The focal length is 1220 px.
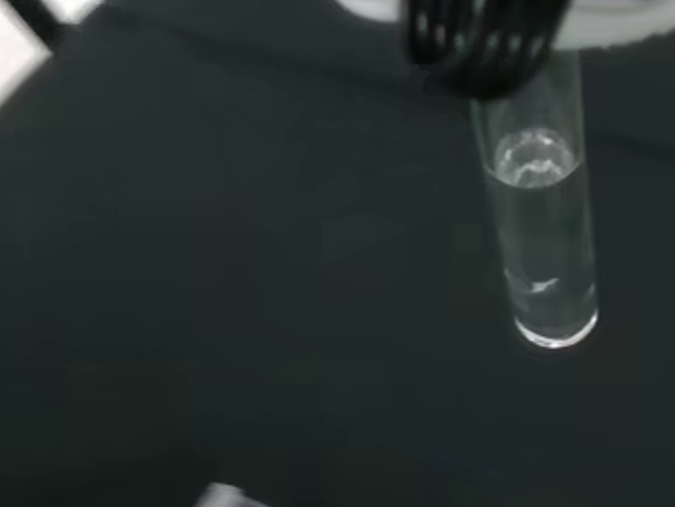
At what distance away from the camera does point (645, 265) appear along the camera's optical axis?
50.5 centimetres

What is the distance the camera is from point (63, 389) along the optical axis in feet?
1.57

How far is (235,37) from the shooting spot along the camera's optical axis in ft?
2.05

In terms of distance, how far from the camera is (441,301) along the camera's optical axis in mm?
499

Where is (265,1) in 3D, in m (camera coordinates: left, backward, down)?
(0.038, -0.643, -0.132)

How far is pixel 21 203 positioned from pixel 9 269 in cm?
4.0

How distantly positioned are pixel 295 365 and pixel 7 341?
0.12 metres

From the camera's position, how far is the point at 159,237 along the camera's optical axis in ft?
1.75

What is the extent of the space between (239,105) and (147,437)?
0.19 metres

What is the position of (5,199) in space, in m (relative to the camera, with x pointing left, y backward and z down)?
(0.150, -0.554, -0.024)

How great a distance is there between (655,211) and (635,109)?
66 mm

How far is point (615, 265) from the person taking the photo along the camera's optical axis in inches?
19.93

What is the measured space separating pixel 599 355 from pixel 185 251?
0.18 meters

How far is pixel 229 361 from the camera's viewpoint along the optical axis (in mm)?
484

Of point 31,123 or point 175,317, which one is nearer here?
point 175,317

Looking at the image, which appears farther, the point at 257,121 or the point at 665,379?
the point at 257,121

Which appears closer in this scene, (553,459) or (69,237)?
(553,459)

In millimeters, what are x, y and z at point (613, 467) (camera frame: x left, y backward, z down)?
(-100, -442, 78)

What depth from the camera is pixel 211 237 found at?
1.741 ft

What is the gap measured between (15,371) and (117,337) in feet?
0.14

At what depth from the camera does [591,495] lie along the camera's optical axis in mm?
434
